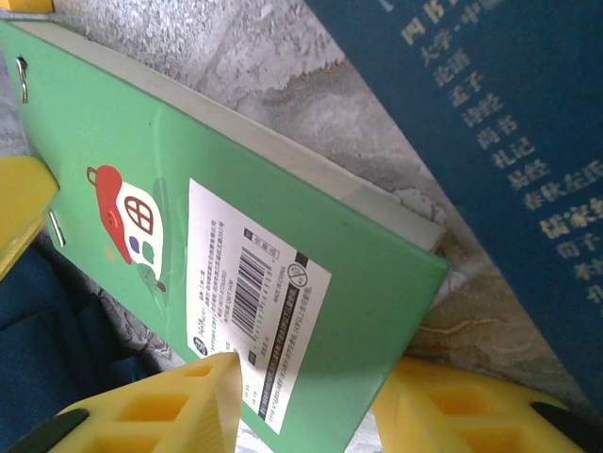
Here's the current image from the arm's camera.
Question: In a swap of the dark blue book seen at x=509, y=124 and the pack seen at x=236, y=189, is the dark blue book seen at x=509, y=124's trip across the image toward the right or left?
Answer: Left.

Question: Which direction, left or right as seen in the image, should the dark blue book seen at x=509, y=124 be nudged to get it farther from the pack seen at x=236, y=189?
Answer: Right.

